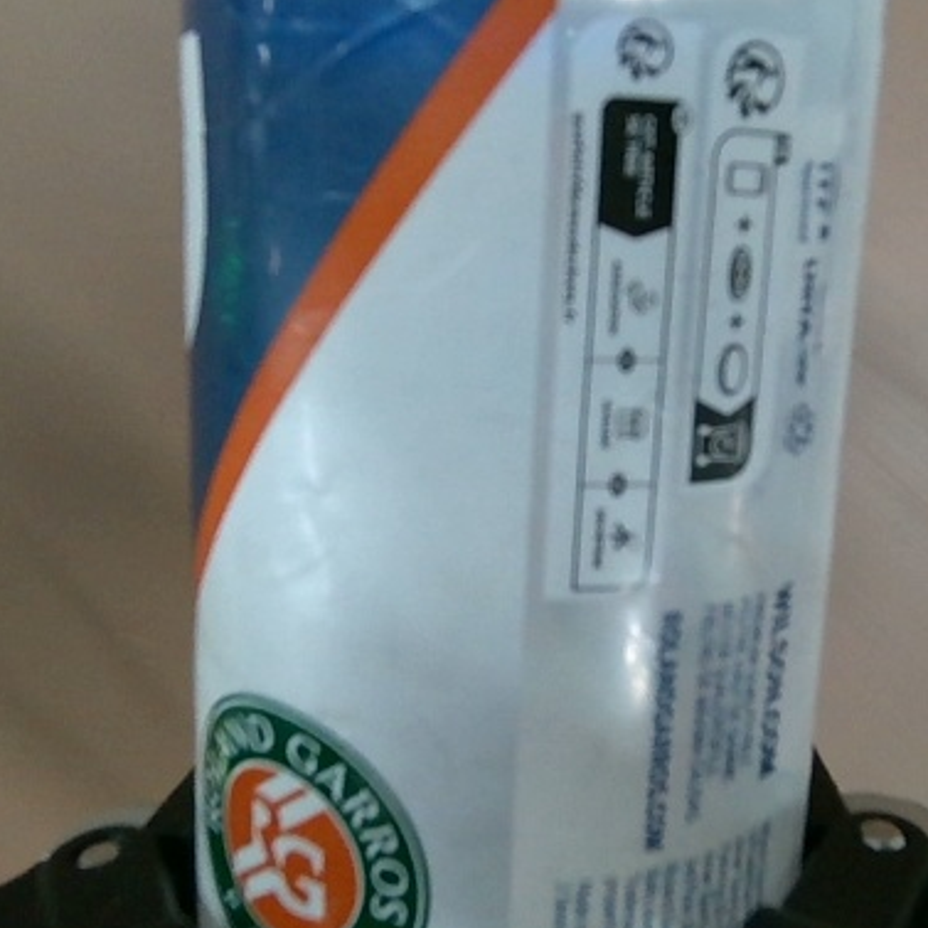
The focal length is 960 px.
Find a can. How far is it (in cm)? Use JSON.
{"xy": [530, 350], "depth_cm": 7.6}
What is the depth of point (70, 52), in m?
0.266
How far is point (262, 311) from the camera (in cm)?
8.0
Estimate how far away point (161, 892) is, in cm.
10.0
